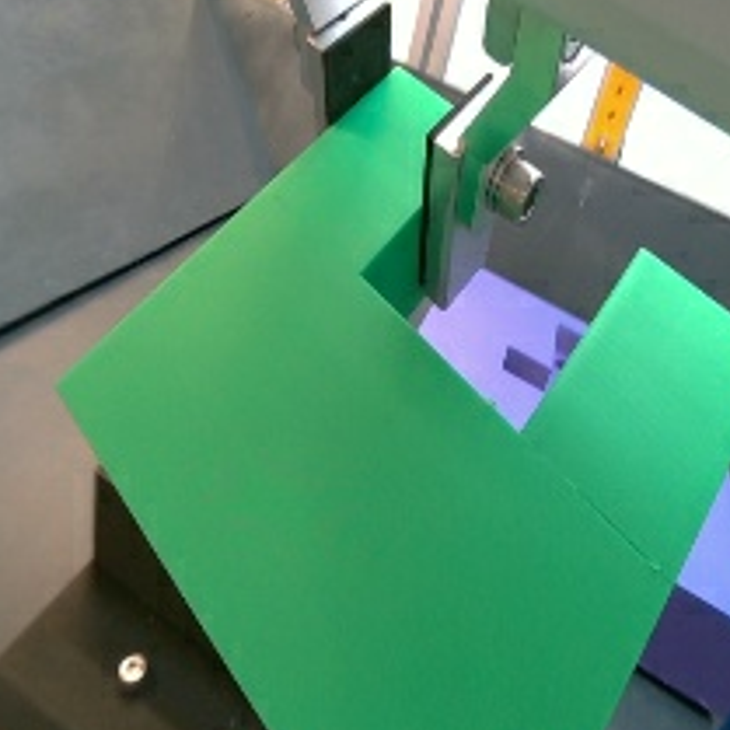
### So how far is pixel x=57, y=609 from pixel x=253, y=158, in inches?
roughly 17.8 inches

### Report the depth difference of pixel x=253, y=158 with respect to pixel x=57, y=609. Measure in inches.
roughly 14.7 inches

### Pixel x=515, y=239 from pixel x=672, y=155, distance, in inches?
roughly 7.5 inches

### How much distance separates the camera from pixel x=672, y=155, in inches?
roughly 22.9 inches

### Work out how far pixel x=515, y=239 is from the camera's viewpoint. Measure in inches.
roughly 22.5 inches

